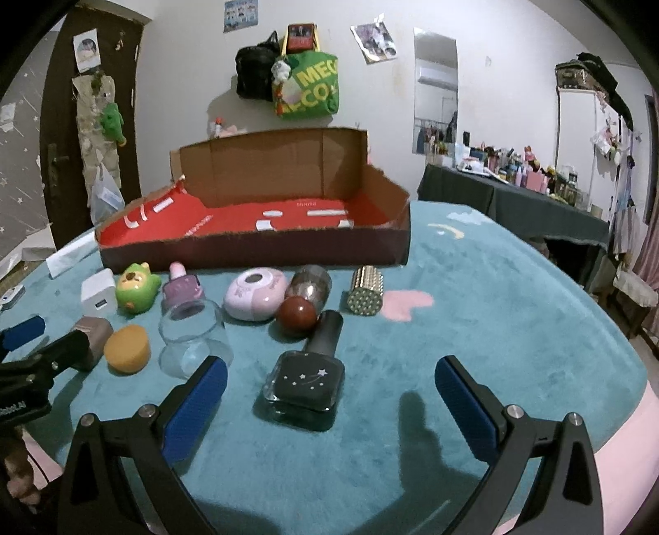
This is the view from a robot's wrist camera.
- The pink case at x=255, y=294 is how far from the black square bottle at x=307, y=377?
A: 0.076 m
B: 0.052 m
- A: 0.076 m
- How far away from the viewer does the purple bottle at x=181, y=290 sit?
A: 0.278 m
B: 0.107 m
C: 0.173 m
- C: 0.173 m
- what depth is the cluttered dark table at x=515, y=194 at
A: 0.375 m
B: 0.746 m
- B: 0.746 m
